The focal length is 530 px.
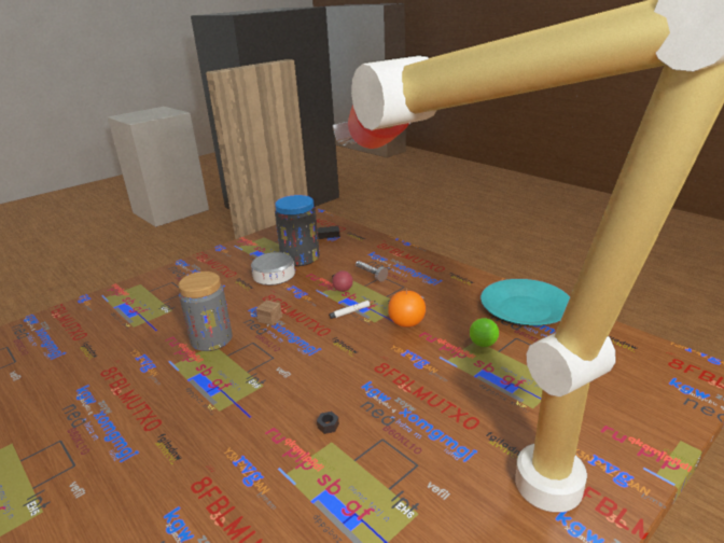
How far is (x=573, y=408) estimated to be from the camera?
0.526 m

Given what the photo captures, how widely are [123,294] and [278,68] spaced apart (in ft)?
4.843

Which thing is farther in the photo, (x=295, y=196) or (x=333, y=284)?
(x=295, y=196)

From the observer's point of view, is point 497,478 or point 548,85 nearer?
point 548,85

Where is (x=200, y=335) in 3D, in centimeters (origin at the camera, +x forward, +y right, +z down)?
(84.5, -25.8, 10.3)

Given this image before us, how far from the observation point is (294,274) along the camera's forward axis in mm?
1090

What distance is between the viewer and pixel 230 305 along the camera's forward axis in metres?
0.992

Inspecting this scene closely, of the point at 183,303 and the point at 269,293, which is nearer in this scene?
the point at 183,303

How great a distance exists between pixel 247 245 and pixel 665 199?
3.178 ft

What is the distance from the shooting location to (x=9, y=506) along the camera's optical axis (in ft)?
2.015

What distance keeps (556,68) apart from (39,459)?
29.00 inches

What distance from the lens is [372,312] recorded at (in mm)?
947

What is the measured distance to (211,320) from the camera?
2.746 feet

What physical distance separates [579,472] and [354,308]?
46.8 cm

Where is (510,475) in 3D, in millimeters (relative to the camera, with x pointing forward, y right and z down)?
(624, 172, 238)

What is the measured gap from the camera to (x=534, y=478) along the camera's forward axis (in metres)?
0.577

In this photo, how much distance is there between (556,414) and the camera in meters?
0.534
